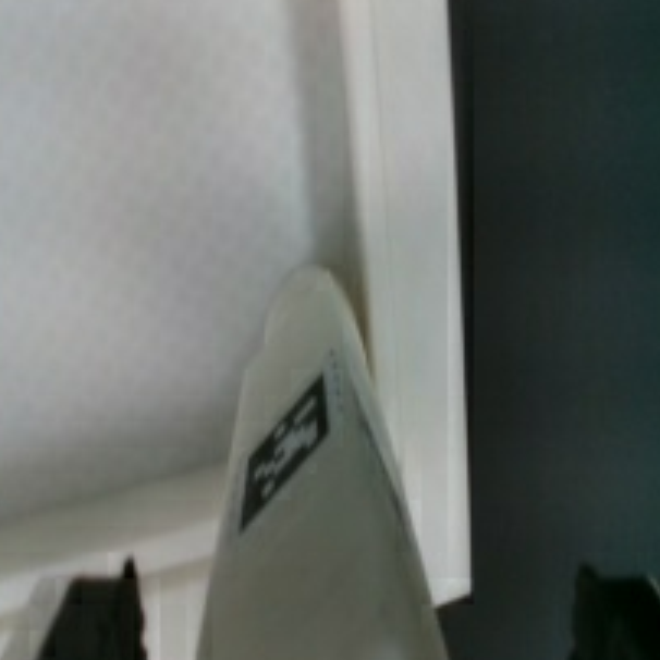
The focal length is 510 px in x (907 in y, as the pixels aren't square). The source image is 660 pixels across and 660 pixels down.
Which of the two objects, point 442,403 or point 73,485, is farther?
point 73,485

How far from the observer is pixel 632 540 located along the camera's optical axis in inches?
8.06

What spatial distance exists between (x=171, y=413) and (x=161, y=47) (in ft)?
0.225

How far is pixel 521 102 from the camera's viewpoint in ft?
0.573

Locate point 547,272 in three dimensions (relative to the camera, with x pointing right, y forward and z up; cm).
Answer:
(7.7, 18.5, 1.1)

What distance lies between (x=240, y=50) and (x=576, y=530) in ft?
0.525

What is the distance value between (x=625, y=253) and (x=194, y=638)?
0.543 feet

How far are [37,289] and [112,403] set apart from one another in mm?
32

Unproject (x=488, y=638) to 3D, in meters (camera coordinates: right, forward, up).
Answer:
(0.063, 0.206, -0.069)

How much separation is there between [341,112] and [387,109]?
0.090ft

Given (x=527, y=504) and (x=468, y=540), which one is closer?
(x=468, y=540)

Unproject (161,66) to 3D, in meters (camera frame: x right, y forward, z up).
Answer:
(-0.053, 0.162, 0.046)

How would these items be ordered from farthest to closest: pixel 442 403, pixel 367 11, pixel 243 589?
pixel 442 403 > pixel 367 11 > pixel 243 589

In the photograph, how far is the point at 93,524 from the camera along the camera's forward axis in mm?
172

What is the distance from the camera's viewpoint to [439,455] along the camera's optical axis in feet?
0.530

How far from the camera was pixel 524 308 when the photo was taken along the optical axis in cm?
18.6

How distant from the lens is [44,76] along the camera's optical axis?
160mm

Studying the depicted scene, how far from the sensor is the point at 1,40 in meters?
0.157

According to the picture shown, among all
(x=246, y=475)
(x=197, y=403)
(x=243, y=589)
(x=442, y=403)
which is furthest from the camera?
(x=197, y=403)

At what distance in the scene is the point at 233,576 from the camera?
8.9cm

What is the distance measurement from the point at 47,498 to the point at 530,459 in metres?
0.176

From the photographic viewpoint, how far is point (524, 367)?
0.189 metres

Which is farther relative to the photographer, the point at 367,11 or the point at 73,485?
the point at 73,485
